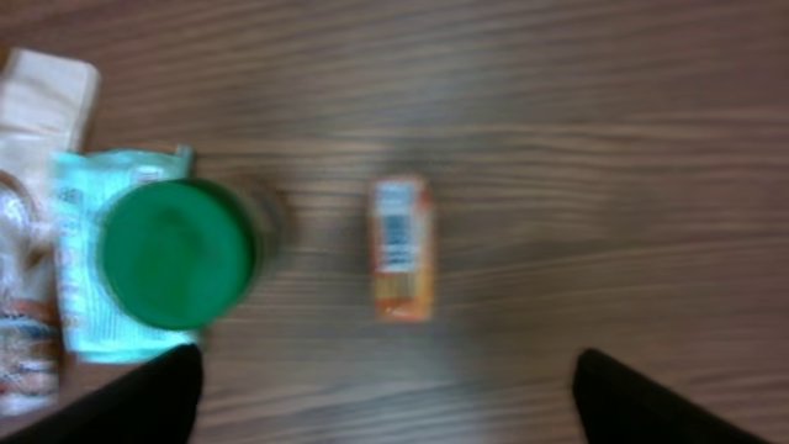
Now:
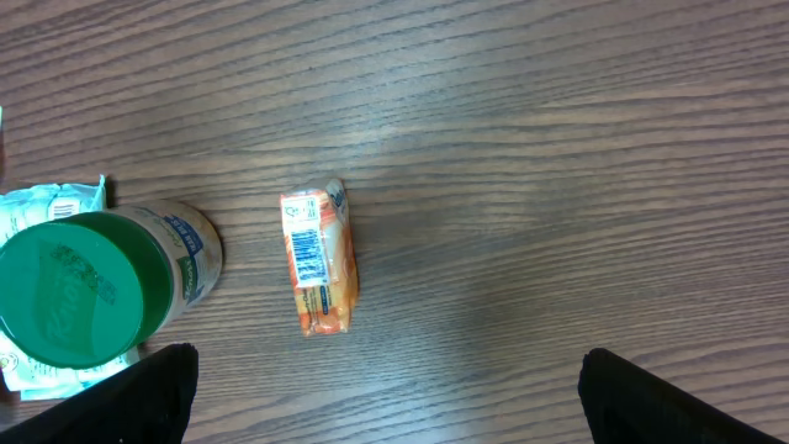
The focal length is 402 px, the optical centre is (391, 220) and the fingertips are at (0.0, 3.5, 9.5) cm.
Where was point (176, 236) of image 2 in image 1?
[264, 211]
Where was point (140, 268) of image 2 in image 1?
[244, 236]
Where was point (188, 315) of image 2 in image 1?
[255, 293]
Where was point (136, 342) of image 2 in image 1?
[223, 309]
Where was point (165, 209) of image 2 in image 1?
[249, 184]
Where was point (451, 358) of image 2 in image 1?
[513, 360]
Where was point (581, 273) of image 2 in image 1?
[647, 286]
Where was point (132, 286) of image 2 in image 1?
[231, 254]
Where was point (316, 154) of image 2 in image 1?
[397, 145]
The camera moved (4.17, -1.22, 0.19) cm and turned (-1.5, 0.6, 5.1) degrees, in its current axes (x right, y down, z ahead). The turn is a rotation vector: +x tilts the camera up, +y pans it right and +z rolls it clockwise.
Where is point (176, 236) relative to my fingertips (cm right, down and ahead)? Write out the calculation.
Same point in image 1: (264, 211)
Lens distortion: small
Without the rotation = (264, 211) rotated by (1.5, -0.6, -5.1) degrees = (259, 212)
Shift in x = 259 - 176 = 83 px
Pixels from centre = 259 - 391 = -132 px
Depth = (focal length · move right - pixels from centre · move ahead) / shift = (402 · 4.17 - (-132) · 0.19) / 83 = (1676.34 - (-25.08)) / 83 = 1701.42 / 83 = 20.5 cm
Right of the camera = (x - centre x) · depth / focal length = (176 - 391) · 20.5 / 402 = -11.0 cm
Down from the camera = (y - centre y) · depth / focal length = (236 - 220) · 20.5 / 402 = 0.8 cm
Offset = (right, down, depth) - fingertips = (-11.0, 0.8, 20.5) - (0.0, 3.5, 9.5) = (-11.0, -2.7, 11.0) cm
Between the fingers? no
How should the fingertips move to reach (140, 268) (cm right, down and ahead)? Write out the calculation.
Same point in image 1: (244, 236)
Lens distortion: small
Without the rotation = (244, 236) rotated by (1.5, -0.6, -5.1) degrees = (241, 239)
Shift in x = 241 - 140 = 101 px
Pixels from centre = 241 - 391 = -150 px
Depth = (focal length · move right - pixels from centre · move ahead) / shift = (402 · 4.17 - (-150) · 0.19) / 101 = (1676.34 - (-28.5)) / 101 = 1704.84 / 101 = 16.9 cm
Right of the camera = (x - centre x) · depth / focal length = (140 - 391) · 16.9 / 402 = -10.6 cm
Down from the camera = (y - centre y) · depth / focal length = (268 - 220) · 16.9 / 402 = 2.0 cm
Offset = (right, down, depth) - fingertips = (-10.6, 2.0, 16.9) - (0.0, 3.5, 9.5) = (-10.6, -1.5, 7.4) cm
Between the fingers? no
